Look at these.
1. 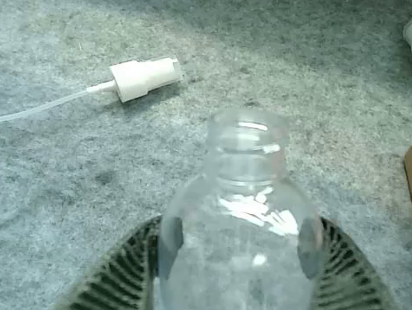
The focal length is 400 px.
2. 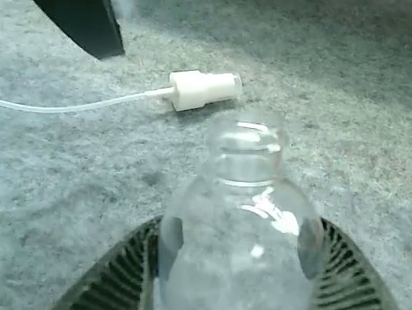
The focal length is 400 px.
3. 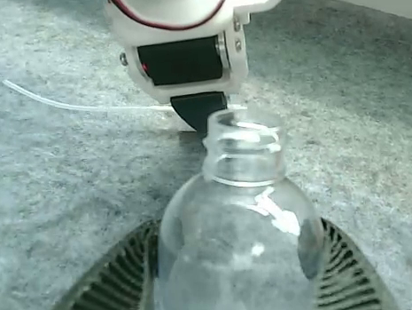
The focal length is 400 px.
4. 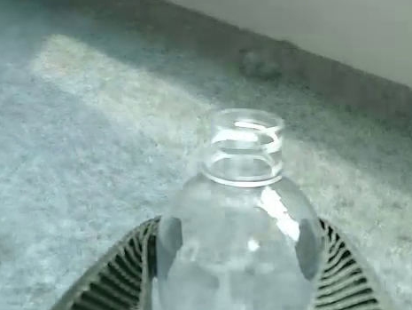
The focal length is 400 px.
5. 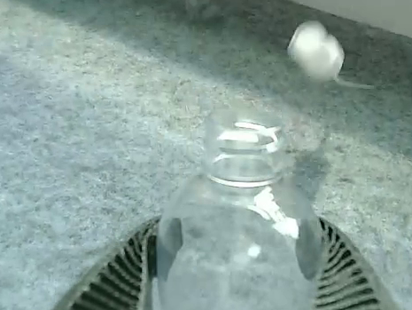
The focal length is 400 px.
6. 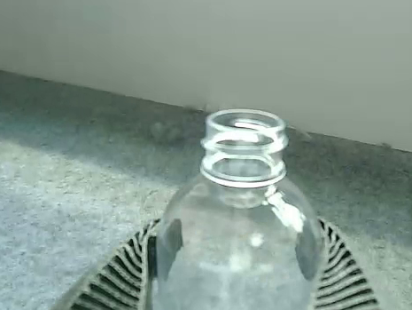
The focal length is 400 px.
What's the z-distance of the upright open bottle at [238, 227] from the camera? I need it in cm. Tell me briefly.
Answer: Approximately 10.7 centimetres.
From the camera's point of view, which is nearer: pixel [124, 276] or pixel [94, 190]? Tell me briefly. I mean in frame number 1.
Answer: It looks like pixel [124, 276] is nearer.
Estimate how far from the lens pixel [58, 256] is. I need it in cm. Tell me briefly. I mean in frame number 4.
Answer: Around 22.7 centimetres.
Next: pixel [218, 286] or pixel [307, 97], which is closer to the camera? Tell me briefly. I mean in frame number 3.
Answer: The nearer one is pixel [218, 286].
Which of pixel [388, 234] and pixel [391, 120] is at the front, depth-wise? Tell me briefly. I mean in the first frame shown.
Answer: pixel [388, 234]
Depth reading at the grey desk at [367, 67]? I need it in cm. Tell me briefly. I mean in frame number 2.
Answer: The camera is 28.3 centimetres from the grey desk at [367, 67].
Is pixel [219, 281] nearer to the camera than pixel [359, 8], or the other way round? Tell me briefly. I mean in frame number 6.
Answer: Pretty sure it's pixel [219, 281].
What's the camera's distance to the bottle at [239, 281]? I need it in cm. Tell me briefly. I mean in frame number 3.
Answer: Somewhere near 10.5 centimetres.
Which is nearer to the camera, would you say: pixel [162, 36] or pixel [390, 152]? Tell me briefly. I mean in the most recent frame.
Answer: It looks like pixel [390, 152] is nearer.
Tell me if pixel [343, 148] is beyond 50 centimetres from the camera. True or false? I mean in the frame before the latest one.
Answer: False.
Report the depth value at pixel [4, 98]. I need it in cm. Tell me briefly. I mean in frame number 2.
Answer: It's roughly 25.2 centimetres from the lens.
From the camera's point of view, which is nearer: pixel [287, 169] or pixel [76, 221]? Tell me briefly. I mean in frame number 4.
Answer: I'd say pixel [76, 221].
